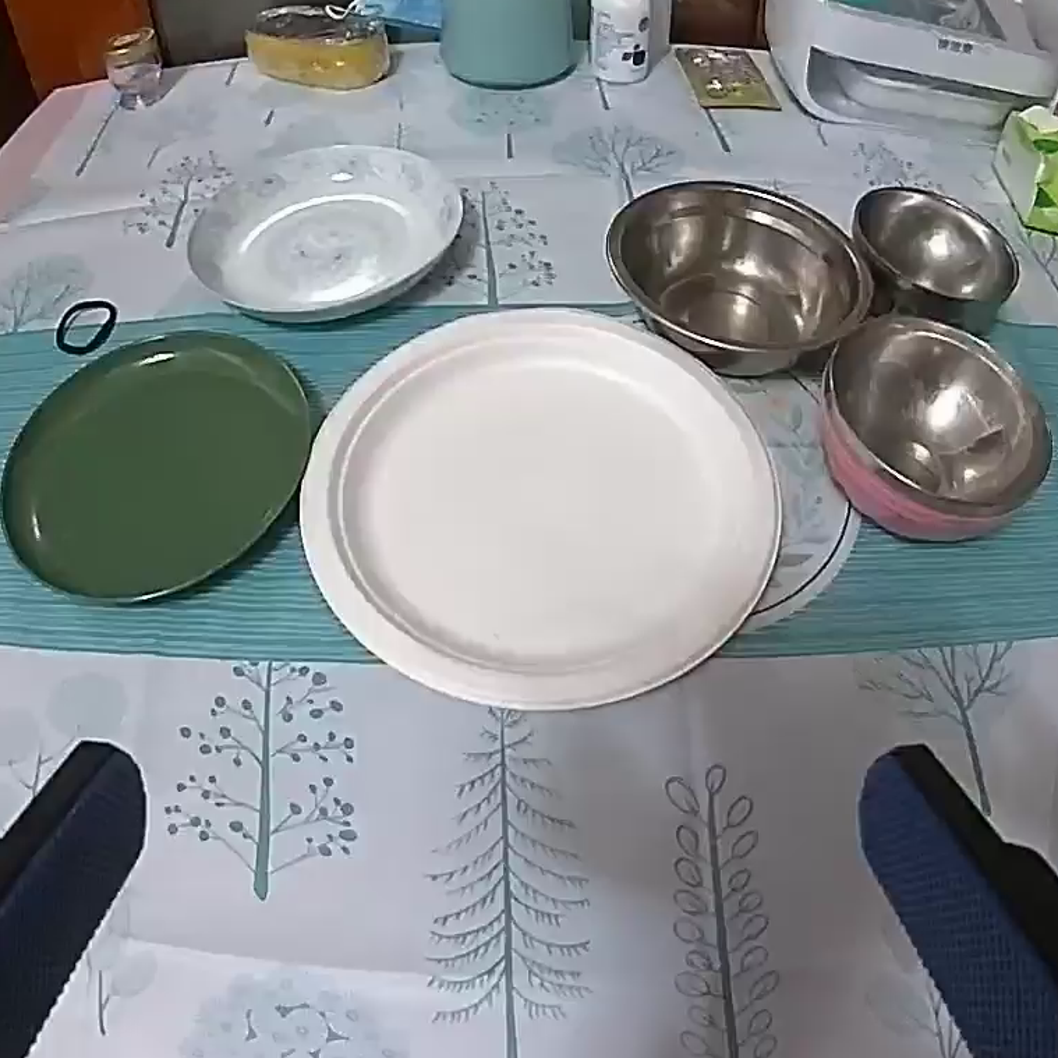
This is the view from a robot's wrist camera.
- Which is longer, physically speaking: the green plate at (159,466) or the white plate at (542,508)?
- the white plate
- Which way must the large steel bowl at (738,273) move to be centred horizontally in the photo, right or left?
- left
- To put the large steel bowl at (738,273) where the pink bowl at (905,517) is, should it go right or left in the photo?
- right
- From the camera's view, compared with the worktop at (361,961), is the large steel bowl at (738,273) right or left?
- right
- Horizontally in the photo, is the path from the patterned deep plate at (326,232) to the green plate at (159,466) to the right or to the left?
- left
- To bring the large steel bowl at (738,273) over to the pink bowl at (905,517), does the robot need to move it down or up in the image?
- down
